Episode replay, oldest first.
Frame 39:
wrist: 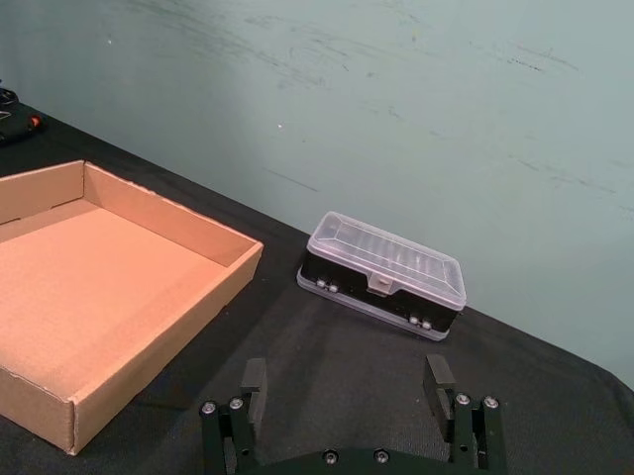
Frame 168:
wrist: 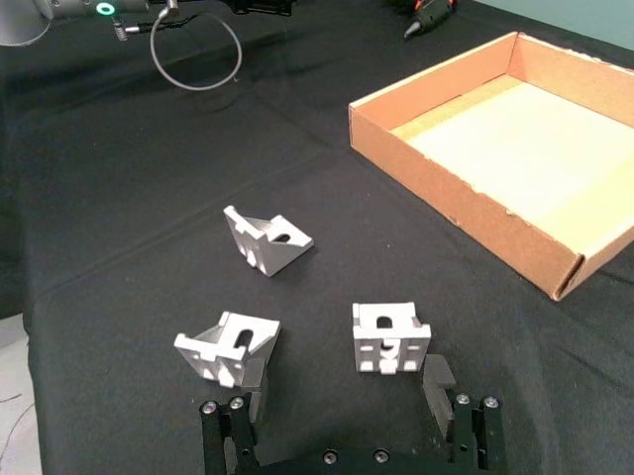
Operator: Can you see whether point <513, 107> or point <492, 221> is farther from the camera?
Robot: point <513, 107>
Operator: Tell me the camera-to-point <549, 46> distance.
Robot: roughly 35.1 centimetres
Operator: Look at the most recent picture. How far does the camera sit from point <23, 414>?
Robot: roughly 95.0 centimetres
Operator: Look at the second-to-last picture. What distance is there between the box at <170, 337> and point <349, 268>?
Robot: roughly 17.3 centimetres
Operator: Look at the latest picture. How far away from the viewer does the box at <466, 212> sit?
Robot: roughly 25.4 centimetres
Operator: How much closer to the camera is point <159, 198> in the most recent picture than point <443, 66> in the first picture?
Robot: 28.4 centimetres
